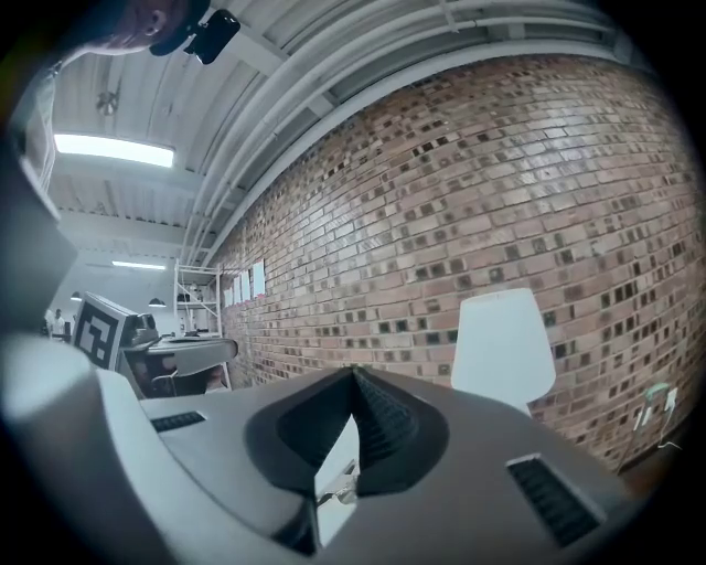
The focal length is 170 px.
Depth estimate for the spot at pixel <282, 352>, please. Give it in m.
1.009
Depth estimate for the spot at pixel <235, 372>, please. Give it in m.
1.569
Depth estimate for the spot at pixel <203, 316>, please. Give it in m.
2.211
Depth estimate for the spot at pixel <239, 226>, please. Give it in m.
1.607
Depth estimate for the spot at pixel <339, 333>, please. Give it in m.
0.764
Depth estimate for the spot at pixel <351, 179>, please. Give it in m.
0.777
